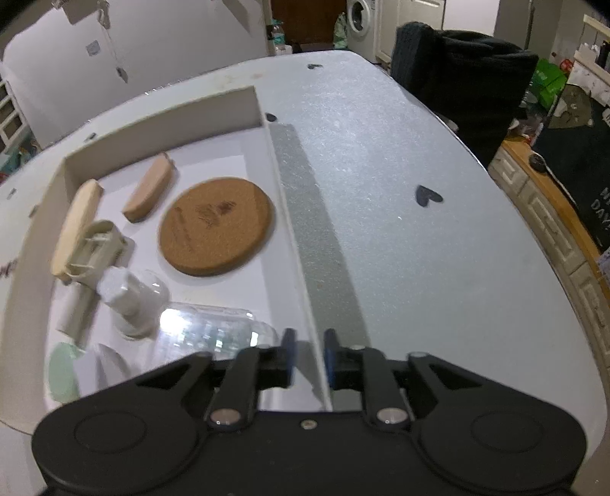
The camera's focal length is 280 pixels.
measured depth of the round cork coaster at (217, 225):
0.213 metres.
farther item, the counter at (419, 191) vs the small white bottle at (130, 298):
The counter.
lens-to-point at (72, 243) distance:
0.209 metres.
the shallow white box at (238, 113) z-depth:
0.283 metres.
